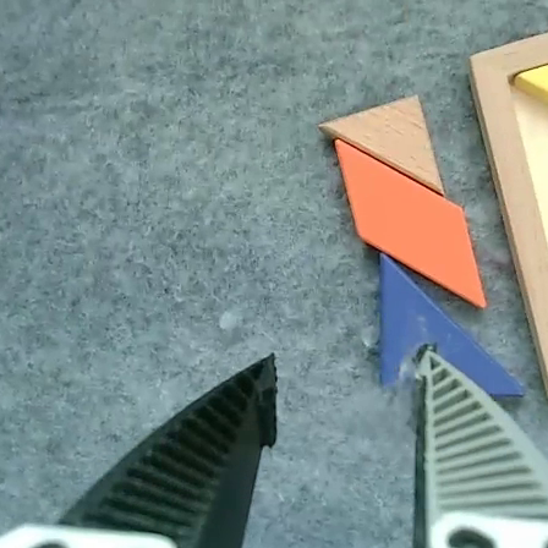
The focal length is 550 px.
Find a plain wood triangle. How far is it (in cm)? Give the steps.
Position in the image: (395, 136)
Edge pixels: (381, 160), (414, 96)
Apparent size = sqrt((414 - 381)^2 + (160 - 96)^2) = 72 px
Real size: about 2.3 cm
Depth = focal length * real size / apparent size = 550 * 2.3 / 72 = 17.6 cm
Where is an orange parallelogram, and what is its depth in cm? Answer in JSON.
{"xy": [411, 222], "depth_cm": 18.4}
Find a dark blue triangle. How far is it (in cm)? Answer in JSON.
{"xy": [434, 336], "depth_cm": 18.4}
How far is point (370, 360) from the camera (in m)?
0.196
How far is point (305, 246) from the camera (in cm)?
19.9
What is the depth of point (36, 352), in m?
0.217
